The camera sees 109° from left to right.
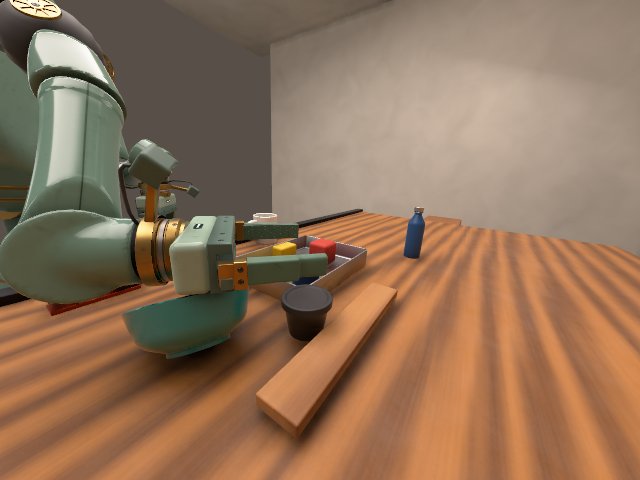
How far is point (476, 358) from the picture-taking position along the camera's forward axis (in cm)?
26.5

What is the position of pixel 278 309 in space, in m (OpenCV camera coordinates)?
(-0.062, 0.104, 0.341)

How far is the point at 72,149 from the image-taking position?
21.7 centimetres

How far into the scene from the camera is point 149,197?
0.195 metres

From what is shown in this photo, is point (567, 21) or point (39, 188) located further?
point (567, 21)

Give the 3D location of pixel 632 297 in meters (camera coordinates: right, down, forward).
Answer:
(0.591, 0.109, 0.432)

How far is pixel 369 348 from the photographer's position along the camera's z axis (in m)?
0.272

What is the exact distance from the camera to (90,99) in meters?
0.248

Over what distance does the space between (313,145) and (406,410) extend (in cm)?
312.9

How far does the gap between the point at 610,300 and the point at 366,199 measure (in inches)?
94.79

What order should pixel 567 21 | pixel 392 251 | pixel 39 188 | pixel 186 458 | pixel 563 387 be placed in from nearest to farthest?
pixel 186 458
pixel 39 188
pixel 563 387
pixel 392 251
pixel 567 21

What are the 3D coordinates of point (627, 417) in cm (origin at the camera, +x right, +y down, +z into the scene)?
(27.6, 15.9, 20.5)

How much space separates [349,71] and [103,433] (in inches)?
124.54

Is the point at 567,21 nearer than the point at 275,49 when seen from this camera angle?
Yes

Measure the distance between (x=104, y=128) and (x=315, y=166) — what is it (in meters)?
2.934

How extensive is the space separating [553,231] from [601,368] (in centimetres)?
232.0

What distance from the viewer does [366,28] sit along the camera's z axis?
236.7 cm

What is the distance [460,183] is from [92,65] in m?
2.534

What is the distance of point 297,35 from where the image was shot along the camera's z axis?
2.807 m

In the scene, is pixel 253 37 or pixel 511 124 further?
pixel 253 37

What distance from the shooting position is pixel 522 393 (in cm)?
22.3

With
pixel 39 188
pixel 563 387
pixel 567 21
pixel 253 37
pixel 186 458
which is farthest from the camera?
pixel 253 37

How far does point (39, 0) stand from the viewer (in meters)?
0.260
